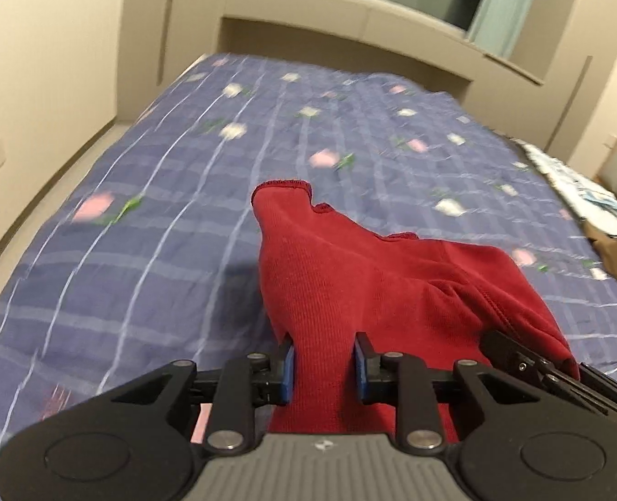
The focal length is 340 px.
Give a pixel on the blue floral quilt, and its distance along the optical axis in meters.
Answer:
(185, 226), 0.344 meters

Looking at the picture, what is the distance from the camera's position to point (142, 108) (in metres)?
1.590

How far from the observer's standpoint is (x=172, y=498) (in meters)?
0.041

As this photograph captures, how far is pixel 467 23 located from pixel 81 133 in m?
2.564

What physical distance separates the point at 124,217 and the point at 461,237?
44.5 centimetres

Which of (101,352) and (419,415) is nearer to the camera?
(419,415)

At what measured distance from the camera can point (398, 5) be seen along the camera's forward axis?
6.006 ft

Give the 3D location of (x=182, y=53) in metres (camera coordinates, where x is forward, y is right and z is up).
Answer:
(1.417, -0.645, 0.995)

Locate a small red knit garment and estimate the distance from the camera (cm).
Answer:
(349, 280), 16.4 cm

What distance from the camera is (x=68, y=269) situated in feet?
0.848

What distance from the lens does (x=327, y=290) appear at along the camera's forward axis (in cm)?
15.5

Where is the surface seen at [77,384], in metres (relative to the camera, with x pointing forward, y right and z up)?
(0.195, -0.174, -0.098)

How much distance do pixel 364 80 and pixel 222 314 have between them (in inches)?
42.51

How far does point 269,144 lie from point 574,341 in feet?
1.799

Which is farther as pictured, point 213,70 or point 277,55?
point 277,55

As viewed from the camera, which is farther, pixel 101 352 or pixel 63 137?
pixel 63 137

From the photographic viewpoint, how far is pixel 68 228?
0.299 metres

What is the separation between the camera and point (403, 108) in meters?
0.922

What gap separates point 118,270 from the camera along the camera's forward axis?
275mm

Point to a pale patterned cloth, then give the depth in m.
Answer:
(582,189), 0.972 m
